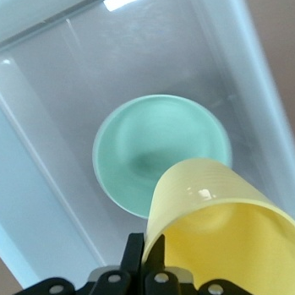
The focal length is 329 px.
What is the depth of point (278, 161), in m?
0.29
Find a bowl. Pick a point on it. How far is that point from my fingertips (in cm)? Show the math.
Where the fingertips would meet: pixel (145, 252), depth ≈ 16.4 cm
Bowl: pixel (148, 151), depth ≈ 33.1 cm
Ahead = object depth − fingertip depth = 33.1 − 16.4 = 16.7 cm
Right of the fingertips ≈ -0.8 cm
Down from the fingertips ≈ -3.9 cm
Total distance = √(ahead² + right² + down²) = √(16.7² + (-0.8)² + (-3.9)²) = 17.2 cm
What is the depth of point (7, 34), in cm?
28.8
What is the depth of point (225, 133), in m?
0.32
